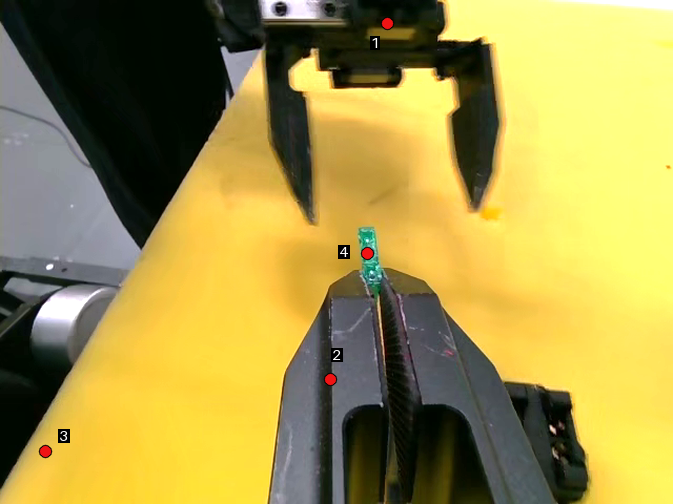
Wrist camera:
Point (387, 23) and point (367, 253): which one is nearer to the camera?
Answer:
Point (367, 253)
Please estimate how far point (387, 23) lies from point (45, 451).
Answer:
8.7 in
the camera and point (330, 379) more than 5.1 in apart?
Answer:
No
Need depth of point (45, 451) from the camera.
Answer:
6.3 in
